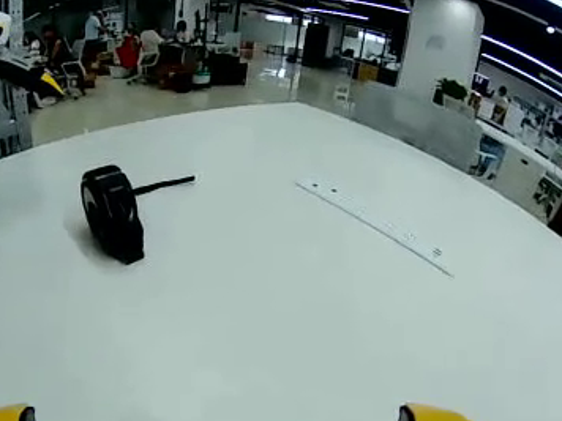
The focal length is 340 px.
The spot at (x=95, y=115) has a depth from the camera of 2965 mm.
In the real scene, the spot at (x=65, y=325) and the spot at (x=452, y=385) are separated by 372 mm, point to point.
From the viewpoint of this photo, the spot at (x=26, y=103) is 781 mm away.
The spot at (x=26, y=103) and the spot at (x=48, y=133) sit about 2115 mm from each other.
